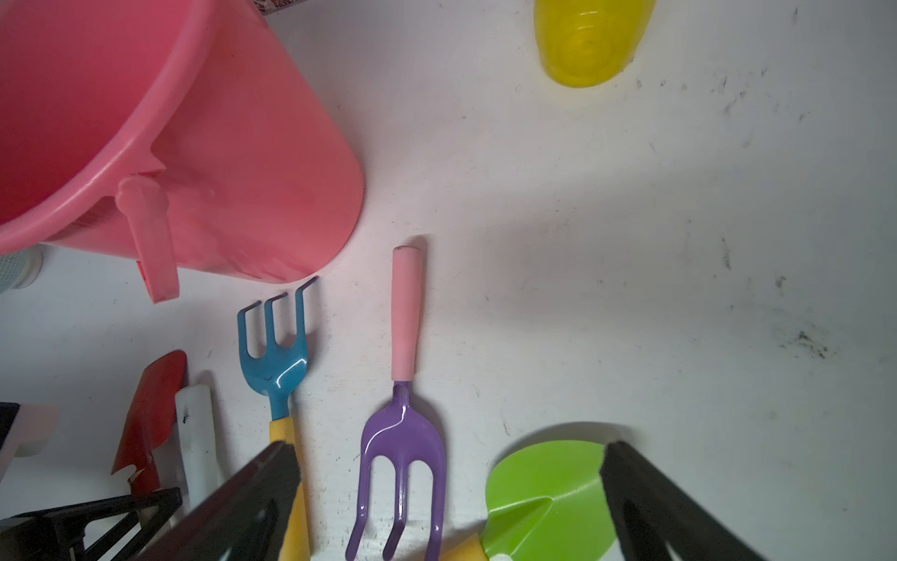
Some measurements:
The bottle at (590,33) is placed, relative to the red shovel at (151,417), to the right in this shot.
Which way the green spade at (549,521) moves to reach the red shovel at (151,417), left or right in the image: left.
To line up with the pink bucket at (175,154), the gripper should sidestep left.
